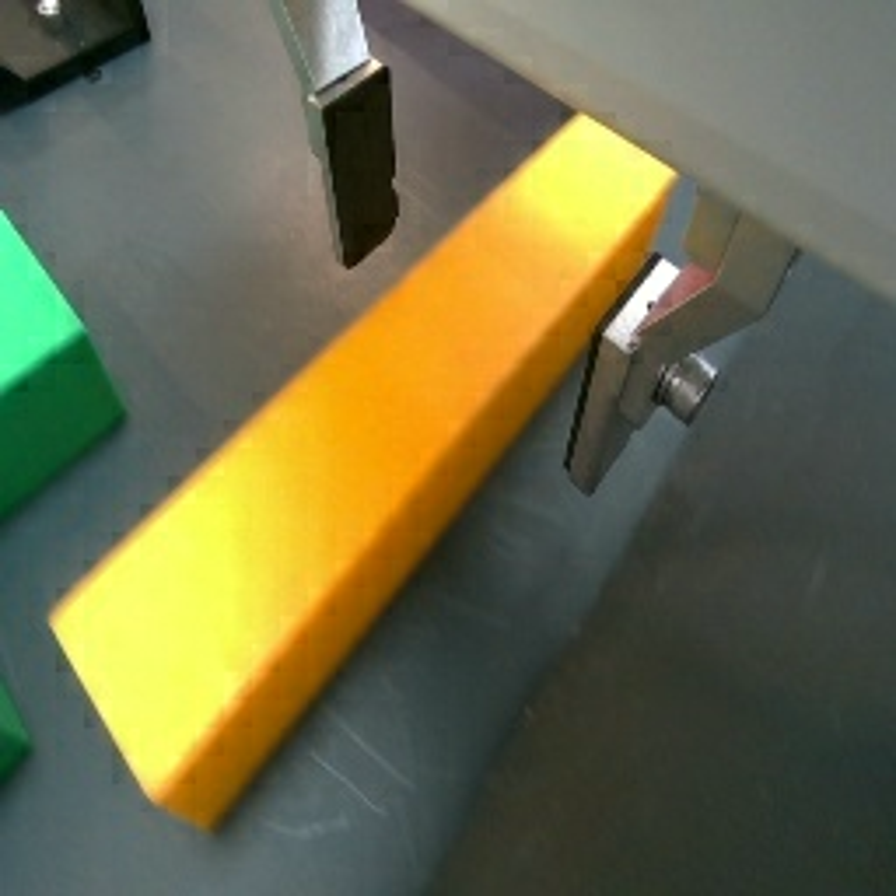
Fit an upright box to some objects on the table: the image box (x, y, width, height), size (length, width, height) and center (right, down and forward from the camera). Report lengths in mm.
1. yellow rectangular block: [52, 119, 620, 707], [189, 42, 37], [-3, -9, 158] mm

